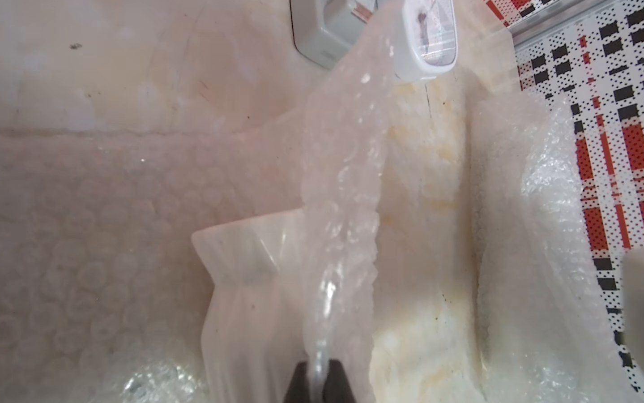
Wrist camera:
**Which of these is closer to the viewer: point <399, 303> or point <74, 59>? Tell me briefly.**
Point <74, 59>, I think.

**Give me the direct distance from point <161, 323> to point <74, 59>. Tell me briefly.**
About 11.0 centimetres apart.

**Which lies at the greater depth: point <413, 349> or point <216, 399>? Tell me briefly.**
Point <413, 349>, by depth.

